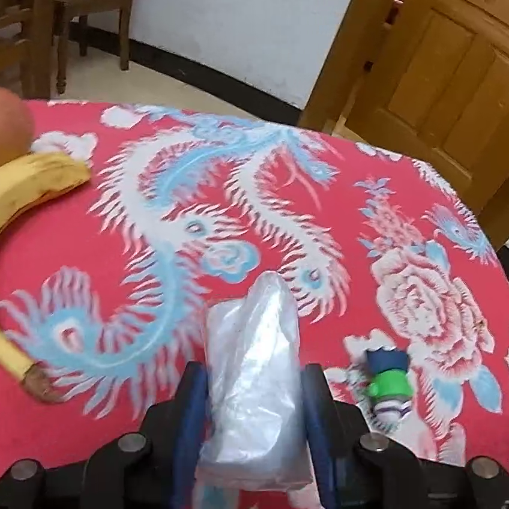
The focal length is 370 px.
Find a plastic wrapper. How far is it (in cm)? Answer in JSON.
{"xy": [253, 448], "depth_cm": 9.8}
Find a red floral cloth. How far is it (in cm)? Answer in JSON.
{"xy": [106, 280], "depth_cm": 19.2}
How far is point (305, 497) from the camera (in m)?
0.151
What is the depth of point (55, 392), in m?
0.144
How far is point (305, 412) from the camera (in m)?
0.106
